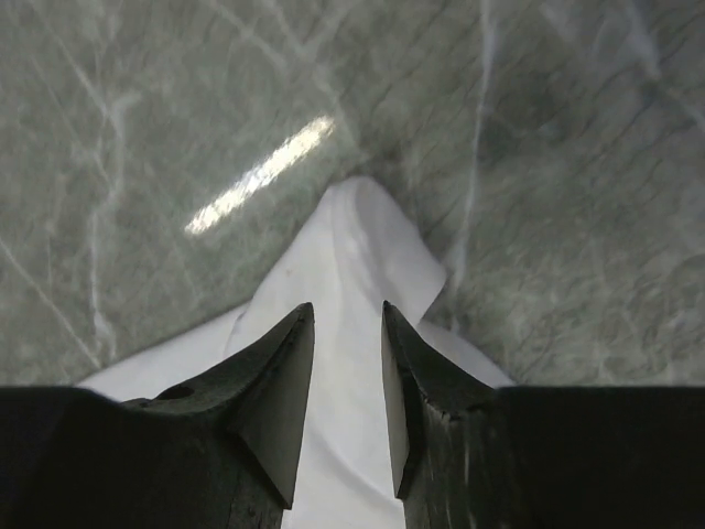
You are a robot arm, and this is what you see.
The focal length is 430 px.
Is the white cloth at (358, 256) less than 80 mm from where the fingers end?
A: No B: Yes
B
